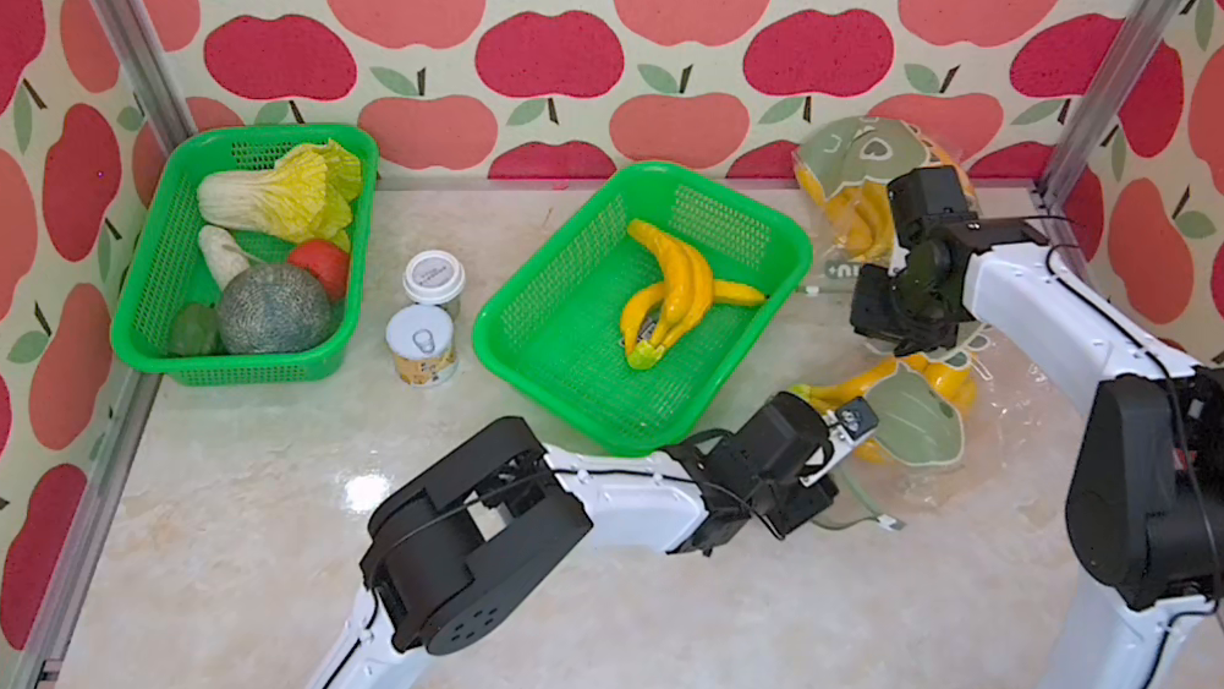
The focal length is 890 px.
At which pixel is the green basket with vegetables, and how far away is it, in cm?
(251, 256), 111.6 cm
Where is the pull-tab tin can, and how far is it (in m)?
(421, 338), 1.008 m
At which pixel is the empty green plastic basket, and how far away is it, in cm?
(555, 324), 107.7 cm
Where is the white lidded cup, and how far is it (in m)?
(434, 278), 1.048 m
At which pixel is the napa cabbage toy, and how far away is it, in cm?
(309, 193), 108.6 cm
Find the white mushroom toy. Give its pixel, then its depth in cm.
(223, 258), 110.0 cm
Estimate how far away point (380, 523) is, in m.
0.57
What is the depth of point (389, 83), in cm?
115.2
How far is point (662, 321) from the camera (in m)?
1.02
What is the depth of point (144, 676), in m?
0.84
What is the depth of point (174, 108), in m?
1.15
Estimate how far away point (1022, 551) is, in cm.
91.5
